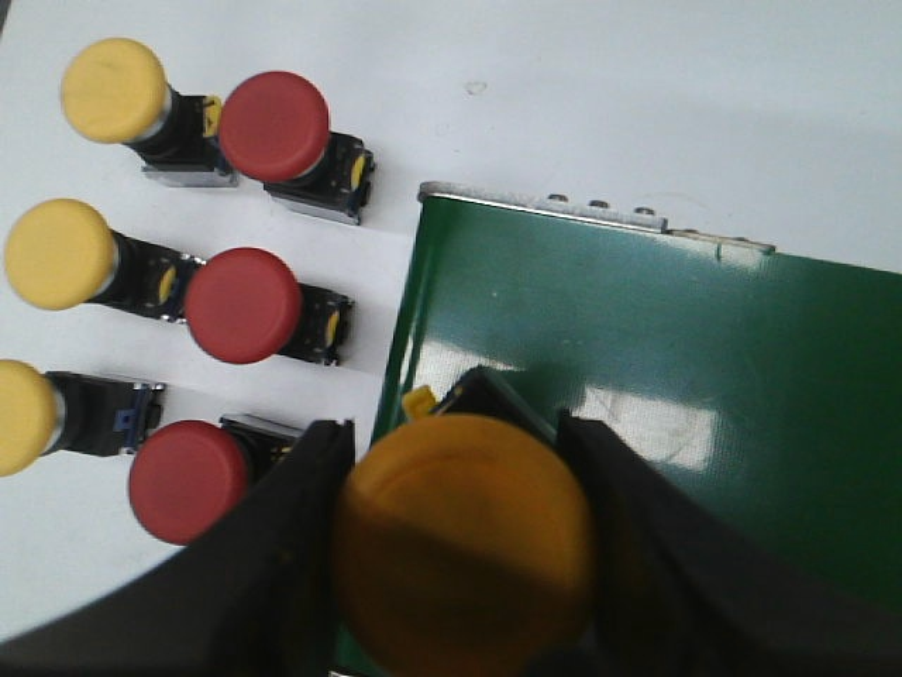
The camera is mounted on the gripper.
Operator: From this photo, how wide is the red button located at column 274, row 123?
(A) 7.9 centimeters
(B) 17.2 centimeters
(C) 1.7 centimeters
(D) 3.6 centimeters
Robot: (D) 3.6 centimeters
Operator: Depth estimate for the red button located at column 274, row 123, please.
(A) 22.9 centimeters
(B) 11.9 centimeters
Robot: (A) 22.9 centimeters
